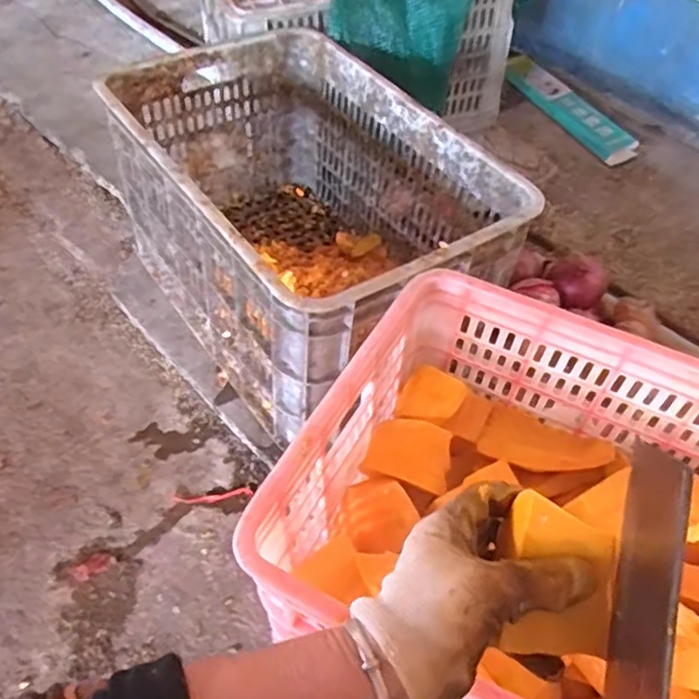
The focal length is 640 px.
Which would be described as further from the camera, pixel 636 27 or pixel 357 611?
pixel 636 27

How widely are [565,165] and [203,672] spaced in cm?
117.1

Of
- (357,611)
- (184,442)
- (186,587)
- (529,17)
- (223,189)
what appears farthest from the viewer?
(529,17)

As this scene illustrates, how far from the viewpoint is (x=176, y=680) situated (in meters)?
0.30

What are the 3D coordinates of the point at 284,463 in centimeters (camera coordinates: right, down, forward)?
(-5.2, 9.1, 51.8)

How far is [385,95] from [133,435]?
23.66 inches

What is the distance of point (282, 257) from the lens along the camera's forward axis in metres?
0.97

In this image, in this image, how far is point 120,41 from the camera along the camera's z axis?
4.898 feet

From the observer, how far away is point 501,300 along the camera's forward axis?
0.63 metres

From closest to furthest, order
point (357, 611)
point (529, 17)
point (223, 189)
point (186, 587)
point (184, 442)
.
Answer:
1. point (357, 611)
2. point (186, 587)
3. point (184, 442)
4. point (223, 189)
5. point (529, 17)

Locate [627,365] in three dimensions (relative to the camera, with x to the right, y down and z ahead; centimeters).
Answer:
(27.0, 1.6, 62.4)

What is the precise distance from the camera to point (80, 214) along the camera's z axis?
118.6 centimetres

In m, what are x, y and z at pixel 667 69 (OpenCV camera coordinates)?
(0.584, -0.515, 1.184)

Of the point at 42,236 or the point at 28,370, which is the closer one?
the point at 28,370

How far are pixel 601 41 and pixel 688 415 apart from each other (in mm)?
940

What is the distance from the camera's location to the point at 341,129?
3.373ft

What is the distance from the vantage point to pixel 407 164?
0.93 metres

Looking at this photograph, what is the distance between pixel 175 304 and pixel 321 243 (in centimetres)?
26.1

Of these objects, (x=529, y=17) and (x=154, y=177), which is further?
(x=529, y=17)

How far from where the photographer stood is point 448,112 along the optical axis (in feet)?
4.02

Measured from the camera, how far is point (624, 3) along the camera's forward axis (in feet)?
3.87

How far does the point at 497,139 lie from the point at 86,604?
1058 millimetres

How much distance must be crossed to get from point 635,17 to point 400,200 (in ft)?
2.04
